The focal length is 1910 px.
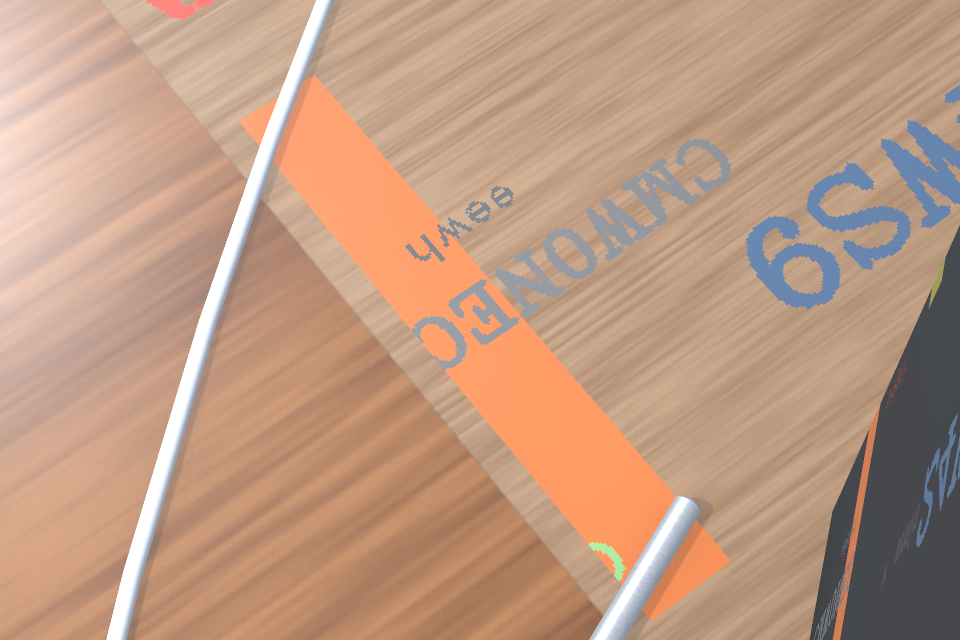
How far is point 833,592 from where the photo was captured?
0.327 meters

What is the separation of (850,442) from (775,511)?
2.1 cm

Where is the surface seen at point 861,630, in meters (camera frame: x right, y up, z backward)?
(0.055, -0.045, -0.274)

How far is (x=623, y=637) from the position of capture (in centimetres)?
34.9

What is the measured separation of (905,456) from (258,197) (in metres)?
0.169

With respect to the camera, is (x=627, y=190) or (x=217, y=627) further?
(x=627, y=190)

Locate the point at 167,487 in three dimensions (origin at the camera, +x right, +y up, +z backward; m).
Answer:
(-0.060, -0.032, -0.364)

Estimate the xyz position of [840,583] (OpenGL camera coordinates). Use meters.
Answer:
(0.060, -0.044, -0.319)

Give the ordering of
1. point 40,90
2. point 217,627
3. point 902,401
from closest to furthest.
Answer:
point 902,401 → point 217,627 → point 40,90

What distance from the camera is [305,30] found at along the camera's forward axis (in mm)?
410

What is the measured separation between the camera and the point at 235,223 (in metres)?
0.389

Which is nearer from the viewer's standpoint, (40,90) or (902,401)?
(902,401)

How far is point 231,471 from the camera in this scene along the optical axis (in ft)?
1.207

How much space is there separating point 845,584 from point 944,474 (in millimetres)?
88

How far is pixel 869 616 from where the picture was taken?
26.8 centimetres

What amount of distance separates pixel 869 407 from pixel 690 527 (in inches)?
1.79

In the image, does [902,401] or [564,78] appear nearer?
[902,401]

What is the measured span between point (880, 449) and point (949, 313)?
0.053 metres

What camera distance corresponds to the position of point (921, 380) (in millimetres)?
269

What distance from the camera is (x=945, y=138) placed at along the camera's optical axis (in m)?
0.402

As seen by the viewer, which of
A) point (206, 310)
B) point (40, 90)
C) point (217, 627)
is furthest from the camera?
point (40, 90)

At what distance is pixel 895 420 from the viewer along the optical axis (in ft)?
0.953

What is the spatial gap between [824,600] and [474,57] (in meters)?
0.143
